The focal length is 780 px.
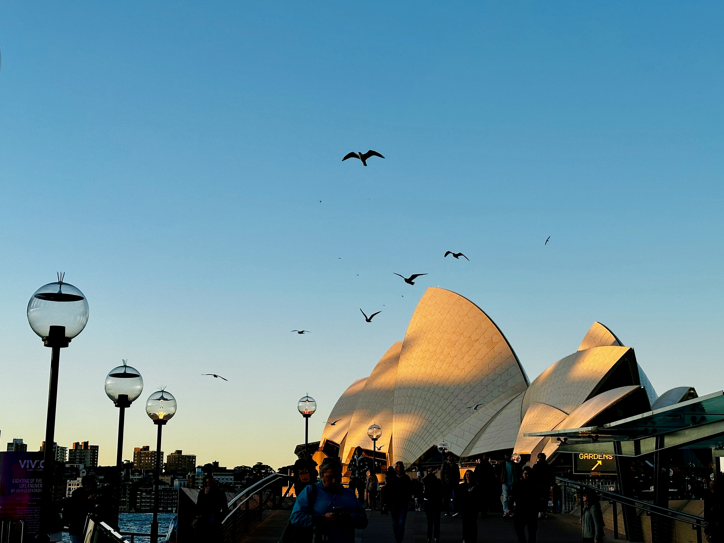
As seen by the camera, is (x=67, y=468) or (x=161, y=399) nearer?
(x=161, y=399)

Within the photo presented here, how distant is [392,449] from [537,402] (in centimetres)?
1401

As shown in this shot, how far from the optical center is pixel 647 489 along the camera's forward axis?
27.7 metres

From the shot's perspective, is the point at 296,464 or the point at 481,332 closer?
the point at 296,464

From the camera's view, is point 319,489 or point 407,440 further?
point 407,440

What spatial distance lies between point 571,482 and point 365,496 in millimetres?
9845

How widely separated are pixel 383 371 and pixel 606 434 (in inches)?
1836

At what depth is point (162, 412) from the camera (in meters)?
11.5

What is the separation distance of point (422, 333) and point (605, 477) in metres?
18.2

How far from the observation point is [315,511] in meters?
5.20

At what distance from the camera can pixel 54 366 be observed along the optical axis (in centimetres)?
695

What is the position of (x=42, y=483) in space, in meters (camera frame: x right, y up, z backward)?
(-3.03, -2.01, -7.43)

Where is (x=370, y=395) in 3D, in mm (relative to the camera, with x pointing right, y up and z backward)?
(651, -9092, -57375)

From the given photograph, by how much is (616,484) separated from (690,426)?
1381 cm

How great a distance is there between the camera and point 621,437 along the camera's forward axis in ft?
42.1

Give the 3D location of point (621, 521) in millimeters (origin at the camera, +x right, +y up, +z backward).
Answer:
(4255, -4090, -12836)

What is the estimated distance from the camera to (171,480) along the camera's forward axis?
57.0ft

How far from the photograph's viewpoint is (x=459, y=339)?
44.5 metres

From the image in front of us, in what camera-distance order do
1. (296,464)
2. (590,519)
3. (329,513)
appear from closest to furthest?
1. (329,513)
2. (296,464)
3. (590,519)

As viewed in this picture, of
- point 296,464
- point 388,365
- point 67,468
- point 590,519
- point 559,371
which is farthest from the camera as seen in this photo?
point 388,365

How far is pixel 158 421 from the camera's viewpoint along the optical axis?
1149 centimetres

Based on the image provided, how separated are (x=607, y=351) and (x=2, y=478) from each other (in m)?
31.9

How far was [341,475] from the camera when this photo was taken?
17.2ft
